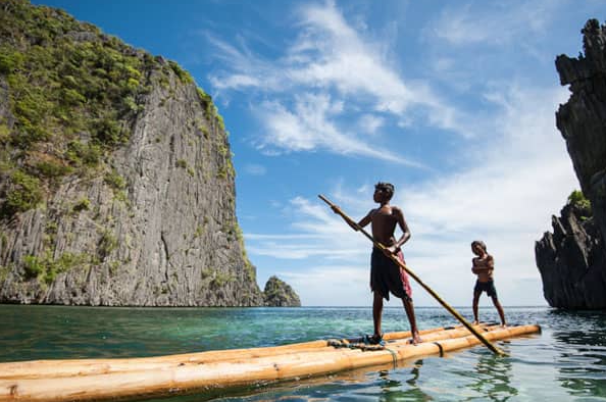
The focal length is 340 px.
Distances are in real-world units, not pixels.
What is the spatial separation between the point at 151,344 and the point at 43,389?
5.72 meters

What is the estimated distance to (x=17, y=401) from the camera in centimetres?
268

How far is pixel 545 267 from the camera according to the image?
146 ft

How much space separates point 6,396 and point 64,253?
130ft

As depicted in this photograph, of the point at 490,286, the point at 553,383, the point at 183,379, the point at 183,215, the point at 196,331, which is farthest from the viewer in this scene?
the point at 183,215

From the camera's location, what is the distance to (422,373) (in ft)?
15.0

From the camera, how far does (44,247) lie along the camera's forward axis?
34.2m

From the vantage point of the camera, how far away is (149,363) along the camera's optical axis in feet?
11.8

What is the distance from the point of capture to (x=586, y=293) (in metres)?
34.2

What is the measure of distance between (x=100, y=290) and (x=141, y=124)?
76.0 feet

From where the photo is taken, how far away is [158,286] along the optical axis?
4380 centimetres

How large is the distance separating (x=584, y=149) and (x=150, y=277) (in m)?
50.4

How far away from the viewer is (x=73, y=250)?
36193mm

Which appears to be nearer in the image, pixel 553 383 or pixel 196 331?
pixel 553 383

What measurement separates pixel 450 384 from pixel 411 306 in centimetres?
203

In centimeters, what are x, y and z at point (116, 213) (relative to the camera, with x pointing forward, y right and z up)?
(4114, -2215, -154)

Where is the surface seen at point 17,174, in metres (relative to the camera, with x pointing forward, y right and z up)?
(34.94, -28.65, 2.59)

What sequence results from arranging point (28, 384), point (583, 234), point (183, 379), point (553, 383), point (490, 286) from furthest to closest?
point (583, 234)
point (490, 286)
point (553, 383)
point (183, 379)
point (28, 384)

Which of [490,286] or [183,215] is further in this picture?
[183,215]

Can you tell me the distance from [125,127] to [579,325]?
168ft

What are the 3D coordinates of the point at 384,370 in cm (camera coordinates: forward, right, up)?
(482, 115, -241)

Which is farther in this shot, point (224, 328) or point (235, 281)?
point (235, 281)

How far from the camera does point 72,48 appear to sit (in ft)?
165
